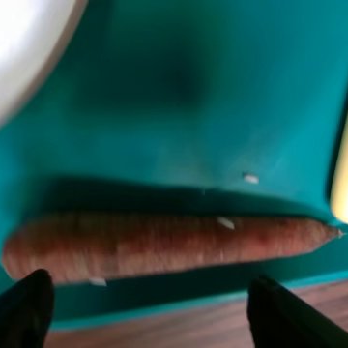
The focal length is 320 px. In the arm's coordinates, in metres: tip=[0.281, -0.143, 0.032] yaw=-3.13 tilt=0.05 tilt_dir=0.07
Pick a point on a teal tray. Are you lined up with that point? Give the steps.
Teal tray: at (209, 116)
Where the gripper would land: (154, 223)
Error right in the picture ≈ 0.018 m
Error up in the picture ≈ 0.043 m
Picture right, in the arm's axes = (cos(yaw), sin(yaw)) = (cos(-3.13), sin(-3.13)) = (-1.000, -0.012)
Picture up, in the arm's axes = (-sin(yaw), cos(yaw)) = (0.012, -1.000)
Move = error right × picture right + error up × picture up = 0.018 × (-1.000, -0.012) + 0.043 × (0.012, -1.000) = (-0.017, -0.043) m
Target = tip + move = (0.281, -0.143) + (-0.017, -0.043) = (0.264, -0.186) m
Distance to move = √((-0.017)² + (-0.043)²) = 0.046 m
Lined up (within 0.02 m)? 0.046 ≥ 0.02, so no
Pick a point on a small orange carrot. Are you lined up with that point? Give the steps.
Small orange carrot: at (165, 246)
Where the gripper would land: (154, 223)
Error right in the picture ≈ 0.005 m
Error up in the picture ≈ -0.007 m
Picture right, in the arm's axes = (cos(yaw), sin(yaw)) = (cos(-3.13), sin(-3.13)) = (-1.000, -0.012)
Picture up, in the arm's axes = (-sin(yaw), cos(yaw)) = (0.012, -1.000)
Move = error right × picture right + error up × picture up = 0.005 × (-1.000, -0.012) + (-0.007) × (0.012, -1.000) = (-0.005, 0.007) m
Target = tip + move = (0.281, -0.143) + (-0.005, 0.007) = (0.276, -0.136) m
Distance to move = √((-0.005)² + 0.007²) = 0.009 m
Lined up (within 0.02 m)? 0.009 < 0.02, so yes
